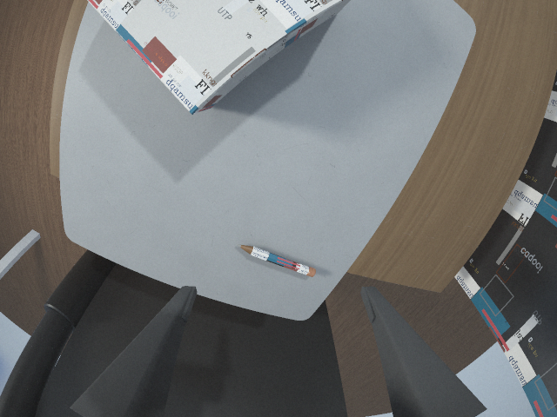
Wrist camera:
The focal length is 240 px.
The pencil near column 278, row 260 is at a depth of 229 millimeters.
In camera coordinates, pixel column 446, row 303 has a depth of 1540 millimeters.
The estimated depth of pixel column 318, row 160 from the camera is 191 millimeters.
Of the pair pixel column 150, row 221 and pixel column 519, row 194, the one farther out is pixel column 519, row 194.
